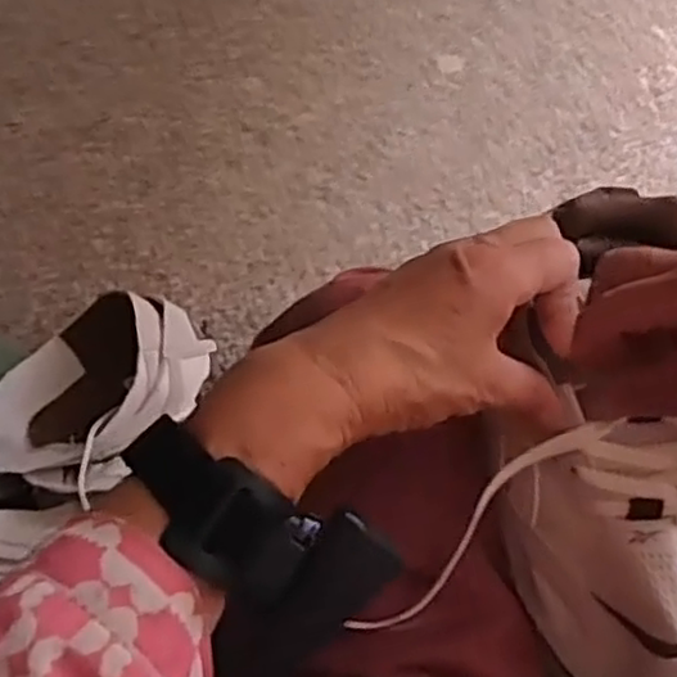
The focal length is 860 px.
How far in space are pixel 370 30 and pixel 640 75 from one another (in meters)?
0.35

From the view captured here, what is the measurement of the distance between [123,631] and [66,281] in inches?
28.57

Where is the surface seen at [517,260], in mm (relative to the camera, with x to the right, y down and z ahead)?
(71, -31, 331)

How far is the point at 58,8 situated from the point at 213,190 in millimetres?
376

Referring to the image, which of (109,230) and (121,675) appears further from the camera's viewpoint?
(109,230)

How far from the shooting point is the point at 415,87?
1.05 metres

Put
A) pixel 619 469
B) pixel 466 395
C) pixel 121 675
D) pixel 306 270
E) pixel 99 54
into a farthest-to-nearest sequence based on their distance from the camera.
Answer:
pixel 99 54 → pixel 306 270 → pixel 619 469 → pixel 466 395 → pixel 121 675

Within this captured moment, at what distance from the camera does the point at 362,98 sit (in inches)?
41.00

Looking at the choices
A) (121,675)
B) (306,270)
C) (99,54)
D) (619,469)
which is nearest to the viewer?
(121,675)

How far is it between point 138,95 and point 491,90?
0.43 meters

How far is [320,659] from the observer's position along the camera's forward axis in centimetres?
34.0

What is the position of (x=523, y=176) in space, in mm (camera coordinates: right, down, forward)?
(219, -191, 977)

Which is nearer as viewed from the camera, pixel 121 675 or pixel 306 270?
pixel 121 675

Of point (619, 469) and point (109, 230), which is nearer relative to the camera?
point (619, 469)

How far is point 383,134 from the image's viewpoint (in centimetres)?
101.7

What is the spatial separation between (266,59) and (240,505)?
2.957 feet

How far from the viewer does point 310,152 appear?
100.2cm

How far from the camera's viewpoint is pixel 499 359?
0.34 metres

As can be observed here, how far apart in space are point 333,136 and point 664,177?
0.40 meters

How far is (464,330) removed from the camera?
1.061ft

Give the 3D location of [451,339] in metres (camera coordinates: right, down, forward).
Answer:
(0.044, 0.000, 0.321)

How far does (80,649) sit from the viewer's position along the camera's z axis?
26.1 cm

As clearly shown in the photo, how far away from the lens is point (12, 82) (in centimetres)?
107.3
